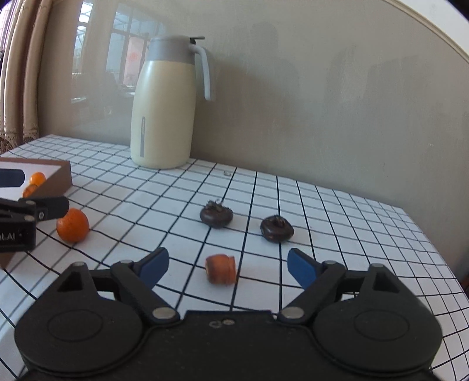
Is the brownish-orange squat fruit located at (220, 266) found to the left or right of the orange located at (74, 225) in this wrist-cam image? right
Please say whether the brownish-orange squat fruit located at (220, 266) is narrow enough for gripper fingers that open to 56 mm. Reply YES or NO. YES
